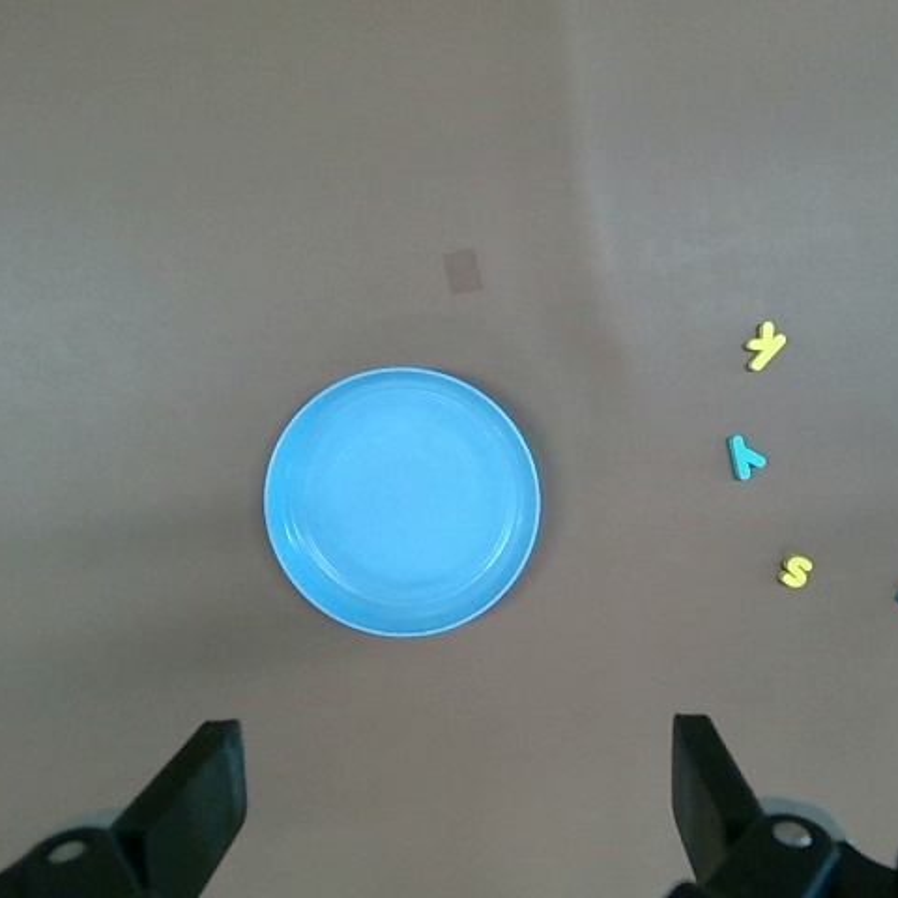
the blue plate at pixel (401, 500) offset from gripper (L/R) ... Left by 7.0 centimeters.
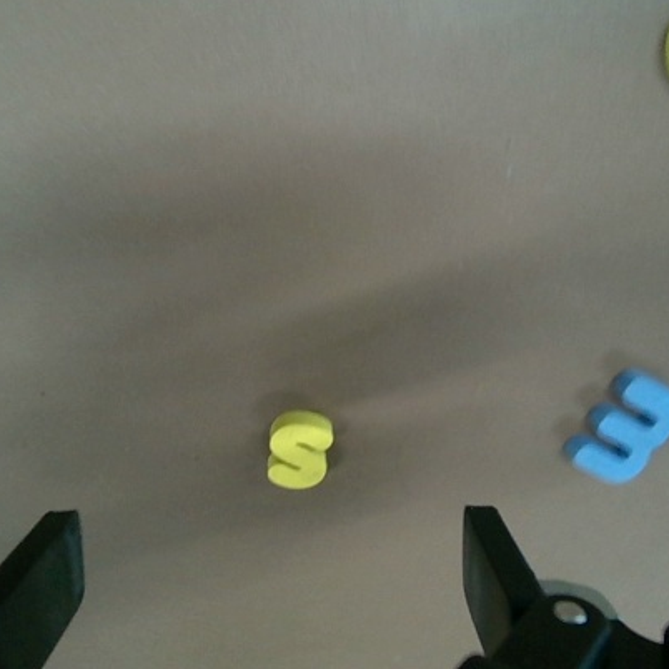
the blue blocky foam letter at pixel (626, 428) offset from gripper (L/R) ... Right by 11.1 centimeters.
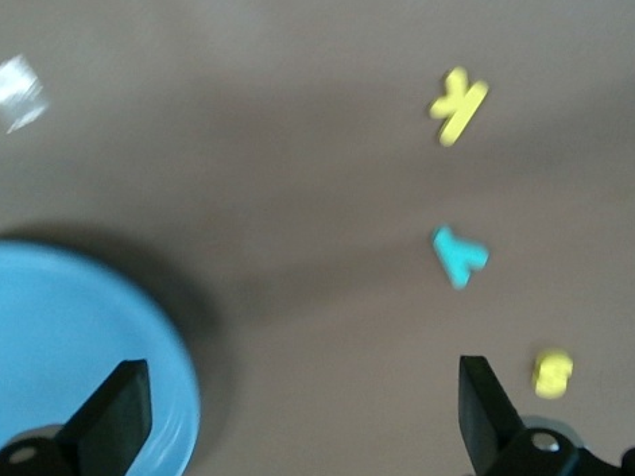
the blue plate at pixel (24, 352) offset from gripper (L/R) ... Left by 17.9 centimeters.
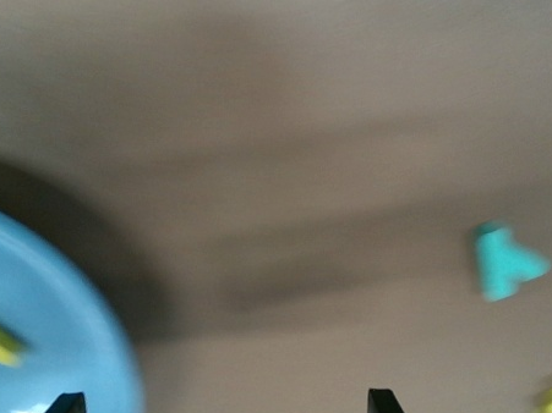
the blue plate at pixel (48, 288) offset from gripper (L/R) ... Left by 7.9 centimeters.
